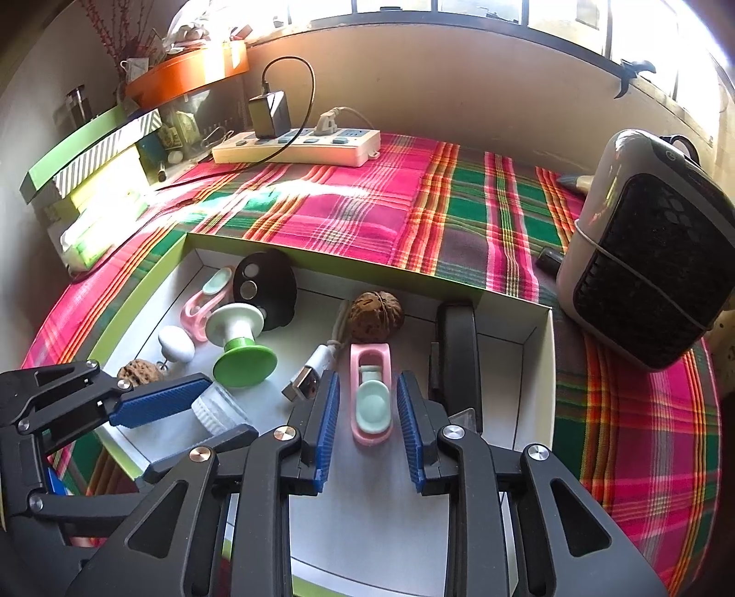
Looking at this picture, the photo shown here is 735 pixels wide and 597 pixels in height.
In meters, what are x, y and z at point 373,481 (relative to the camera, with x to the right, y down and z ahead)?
(0.003, 0.076, 0.108)

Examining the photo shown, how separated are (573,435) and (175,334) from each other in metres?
0.23

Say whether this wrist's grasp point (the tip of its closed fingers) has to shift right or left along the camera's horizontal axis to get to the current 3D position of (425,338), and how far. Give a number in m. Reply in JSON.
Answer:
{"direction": "right", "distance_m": 0.031}

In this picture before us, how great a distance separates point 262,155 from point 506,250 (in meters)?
0.32

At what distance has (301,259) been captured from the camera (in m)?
0.15

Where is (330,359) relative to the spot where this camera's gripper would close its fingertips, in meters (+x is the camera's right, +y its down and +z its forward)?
(-0.018, -0.012, 0.005)

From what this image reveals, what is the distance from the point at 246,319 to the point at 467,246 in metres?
0.16

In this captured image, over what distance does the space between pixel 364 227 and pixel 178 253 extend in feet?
0.47

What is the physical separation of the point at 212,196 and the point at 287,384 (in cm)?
26.0

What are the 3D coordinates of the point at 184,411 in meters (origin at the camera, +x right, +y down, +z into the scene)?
(-0.101, 0.058, 0.127)

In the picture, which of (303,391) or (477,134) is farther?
(477,134)

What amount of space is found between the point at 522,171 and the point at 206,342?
0.39 m

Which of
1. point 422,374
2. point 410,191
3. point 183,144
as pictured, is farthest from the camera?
point 183,144

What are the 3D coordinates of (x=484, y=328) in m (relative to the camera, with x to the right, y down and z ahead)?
(0.064, 0.011, 0.143)

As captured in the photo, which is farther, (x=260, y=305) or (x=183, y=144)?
(x=183, y=144)

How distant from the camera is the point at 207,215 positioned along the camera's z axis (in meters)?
0.25

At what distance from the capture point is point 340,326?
0.15 meters

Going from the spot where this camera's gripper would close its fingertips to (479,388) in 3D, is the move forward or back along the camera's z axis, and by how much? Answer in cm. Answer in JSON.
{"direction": "back", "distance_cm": 2.3}

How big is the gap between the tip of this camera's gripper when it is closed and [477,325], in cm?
6.7

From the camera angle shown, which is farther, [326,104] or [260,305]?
[326,104]

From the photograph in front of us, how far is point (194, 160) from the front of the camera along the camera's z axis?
1.297 ft

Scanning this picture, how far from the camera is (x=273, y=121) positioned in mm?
300

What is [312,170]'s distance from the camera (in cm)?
28.9

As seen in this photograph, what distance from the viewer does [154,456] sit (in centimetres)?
10.9

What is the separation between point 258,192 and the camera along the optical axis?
26.8 cm

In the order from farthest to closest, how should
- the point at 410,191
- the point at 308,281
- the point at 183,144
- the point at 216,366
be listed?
the point at 183,144, the point at 410,191, the point at 308,281, the point at 216,366

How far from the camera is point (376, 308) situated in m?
0.13
